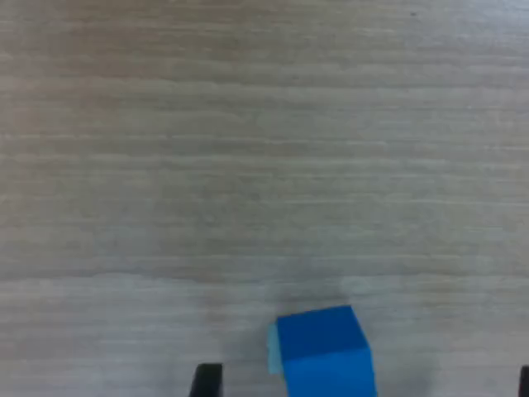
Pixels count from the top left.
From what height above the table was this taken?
5.8 inches
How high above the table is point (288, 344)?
0.6 inches
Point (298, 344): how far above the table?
0.7 inches
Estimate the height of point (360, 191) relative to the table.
0.0 inches
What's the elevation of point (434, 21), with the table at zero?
0.0 inches
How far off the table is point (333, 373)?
1.0 inches
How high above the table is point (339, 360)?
1.0 inches
